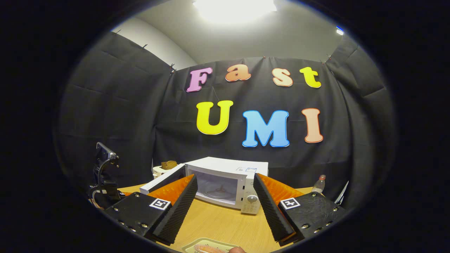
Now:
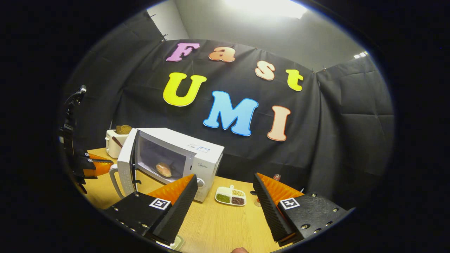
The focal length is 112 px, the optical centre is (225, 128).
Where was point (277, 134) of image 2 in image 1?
[314, 135]
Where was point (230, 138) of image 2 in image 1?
[271, 152]
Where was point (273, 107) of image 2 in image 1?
[303, 111]
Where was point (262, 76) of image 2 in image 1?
[281, 84]
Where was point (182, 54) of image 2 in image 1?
[200, 82]
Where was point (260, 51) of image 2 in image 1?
[268, 58]
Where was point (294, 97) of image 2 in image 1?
[317, 95]
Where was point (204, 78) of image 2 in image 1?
[231, 102]
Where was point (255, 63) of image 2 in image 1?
[270, 72]
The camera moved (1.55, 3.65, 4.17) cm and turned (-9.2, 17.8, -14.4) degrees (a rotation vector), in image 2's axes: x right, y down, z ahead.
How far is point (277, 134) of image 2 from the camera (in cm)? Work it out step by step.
In image 1: (314, 135)
Lens distortion: too large to triangulate
Estimated depth ≈ 77.2 cm
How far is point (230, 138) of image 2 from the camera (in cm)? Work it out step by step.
In image 1: (271, 152)
Lens distortion: too large to triangulate
Estimated depth ≈ 78.0 cm
